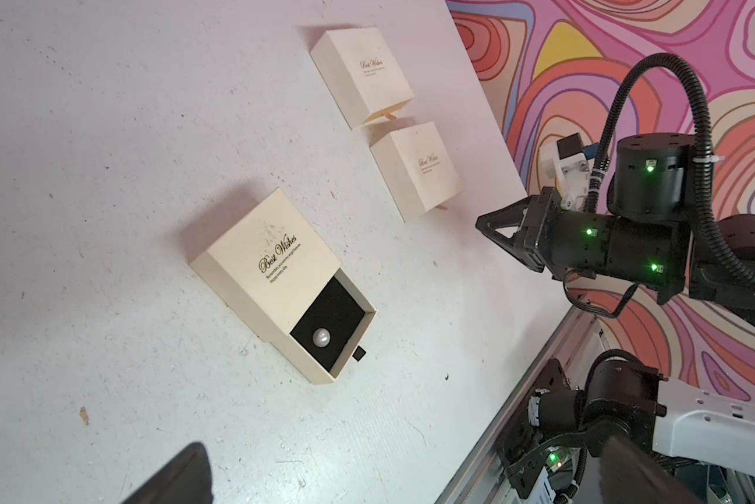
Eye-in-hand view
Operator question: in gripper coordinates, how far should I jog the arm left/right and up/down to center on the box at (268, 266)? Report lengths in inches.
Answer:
Left by 3.8 in / down by 2.2 in
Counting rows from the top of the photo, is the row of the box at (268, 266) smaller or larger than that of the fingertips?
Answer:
Smaller
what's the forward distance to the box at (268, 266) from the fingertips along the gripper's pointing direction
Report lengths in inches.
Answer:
7.3 in
